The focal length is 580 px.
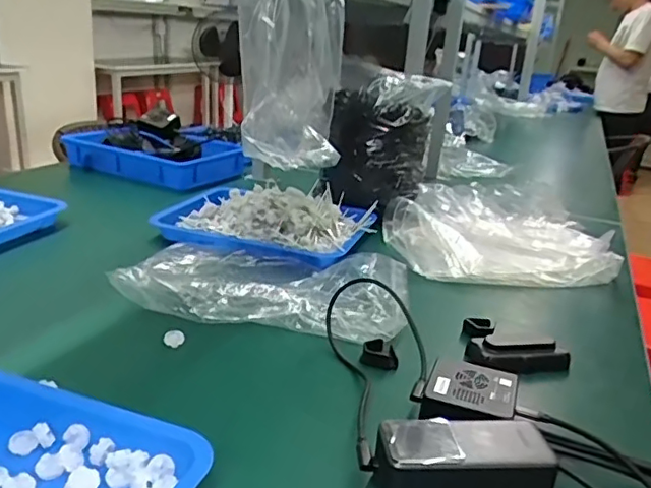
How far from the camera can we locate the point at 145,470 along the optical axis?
0.428 meters

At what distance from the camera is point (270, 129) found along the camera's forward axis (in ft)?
1.936

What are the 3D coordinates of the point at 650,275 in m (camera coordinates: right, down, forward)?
(1.090, 0.104, 1.942)

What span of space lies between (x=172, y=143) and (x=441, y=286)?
798 millimetres

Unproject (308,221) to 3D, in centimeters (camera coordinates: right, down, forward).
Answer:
(-2.6, -3.5, 88.9)

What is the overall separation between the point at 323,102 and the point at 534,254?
1.593ft

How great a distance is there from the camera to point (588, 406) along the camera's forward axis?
0.644 meters

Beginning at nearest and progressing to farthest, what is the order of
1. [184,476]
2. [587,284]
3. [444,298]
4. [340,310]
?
[184,476] → [340,310] → [444,298] → [587,284]

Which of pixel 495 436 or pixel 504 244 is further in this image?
pixel 504 244

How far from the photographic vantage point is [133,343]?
2.091ft

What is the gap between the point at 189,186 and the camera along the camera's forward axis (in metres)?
1.210

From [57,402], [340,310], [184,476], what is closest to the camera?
[184,476]

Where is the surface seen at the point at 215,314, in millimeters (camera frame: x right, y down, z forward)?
(-128, 82, 672)

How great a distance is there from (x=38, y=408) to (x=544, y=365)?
51.0 cm

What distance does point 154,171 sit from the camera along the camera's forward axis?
3.942 ft

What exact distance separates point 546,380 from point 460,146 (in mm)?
1606

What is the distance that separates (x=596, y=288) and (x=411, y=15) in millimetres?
581

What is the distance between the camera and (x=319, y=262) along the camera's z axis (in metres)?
0.832

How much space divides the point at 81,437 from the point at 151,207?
884 millimetres

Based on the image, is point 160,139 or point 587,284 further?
point 160,139

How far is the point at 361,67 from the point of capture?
3.494 ft

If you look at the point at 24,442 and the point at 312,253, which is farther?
the point at 312,253

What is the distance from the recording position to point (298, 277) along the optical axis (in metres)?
0.822
